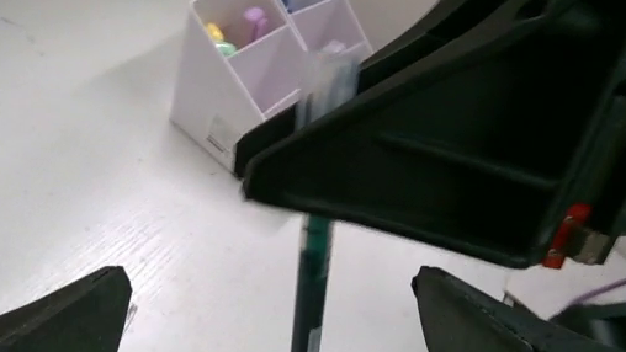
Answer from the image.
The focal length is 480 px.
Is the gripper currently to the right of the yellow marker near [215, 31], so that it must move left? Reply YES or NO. YES
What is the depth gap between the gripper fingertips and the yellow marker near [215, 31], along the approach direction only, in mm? I'd say 316 mm.
